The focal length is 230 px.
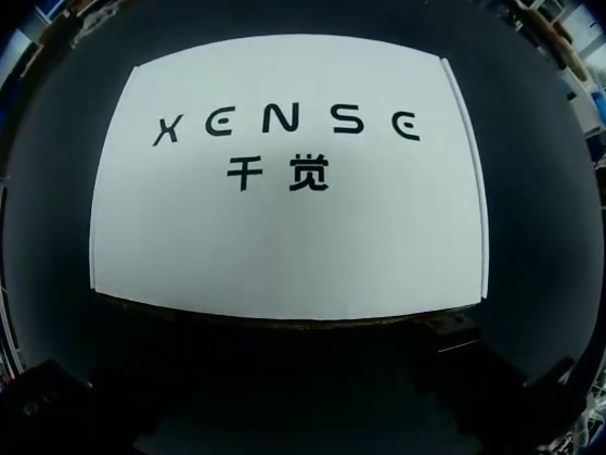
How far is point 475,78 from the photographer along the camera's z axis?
14.1cm

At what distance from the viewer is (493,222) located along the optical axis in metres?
0.13

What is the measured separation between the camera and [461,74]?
5.56 inches

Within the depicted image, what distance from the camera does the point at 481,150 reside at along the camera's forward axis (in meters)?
0.13

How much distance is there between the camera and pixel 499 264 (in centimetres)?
12.4
